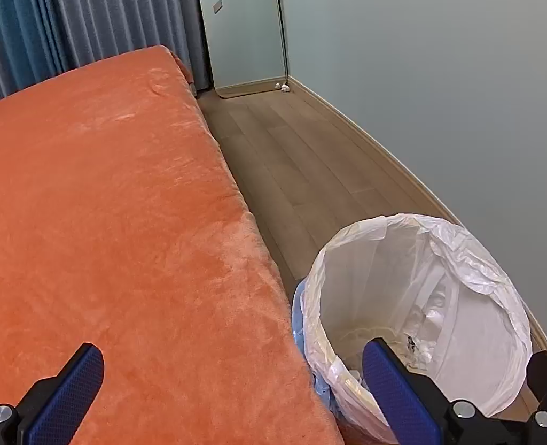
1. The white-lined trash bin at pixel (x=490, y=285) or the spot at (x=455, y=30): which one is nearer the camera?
white-lined trash bin at pixel (x=490, y=285)
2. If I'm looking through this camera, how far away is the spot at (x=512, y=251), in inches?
32.5
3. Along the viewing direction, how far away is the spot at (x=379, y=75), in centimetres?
122.5
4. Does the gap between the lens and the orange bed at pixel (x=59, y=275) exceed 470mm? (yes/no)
no
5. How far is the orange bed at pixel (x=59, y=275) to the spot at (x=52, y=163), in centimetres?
33.4
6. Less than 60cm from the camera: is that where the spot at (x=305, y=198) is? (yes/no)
no
